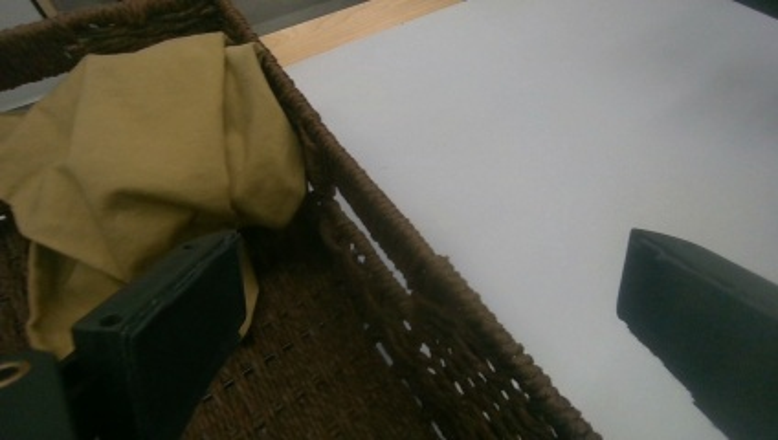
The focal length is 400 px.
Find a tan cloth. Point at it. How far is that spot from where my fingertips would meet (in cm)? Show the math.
Where the fingertips would meet: at (423, 246), depth ≈ 11.4 cm
Tan cloth: at (149, 158), depth ≈ 18.7 cm
Ahead = object depth − fingertip depth = 18.7 − 11.4 = 7.3 cm
Right of the fingertips ≈ -12.3 cm
Down from the fingertips ≈ -3.7 cm
Total distance = √(ahead² + right² + down²) = √(7.3² + (-12.3)² + (-3.7)²) = 14.8 cm
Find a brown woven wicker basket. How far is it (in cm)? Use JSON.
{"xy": [377, 356], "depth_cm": 23.5}
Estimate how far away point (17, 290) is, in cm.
24.7
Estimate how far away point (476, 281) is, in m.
0.269
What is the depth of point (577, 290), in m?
0.267
